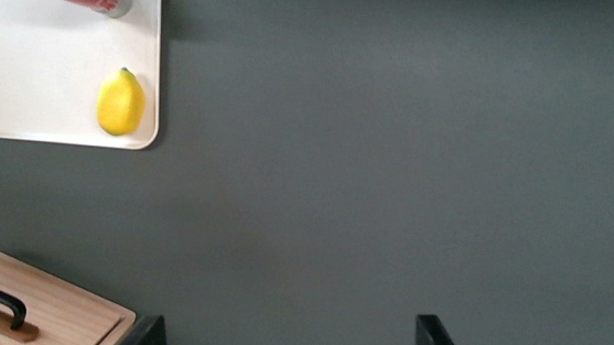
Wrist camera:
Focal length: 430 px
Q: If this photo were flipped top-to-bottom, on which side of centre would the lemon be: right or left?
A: left
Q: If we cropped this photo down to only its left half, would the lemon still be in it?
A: yes
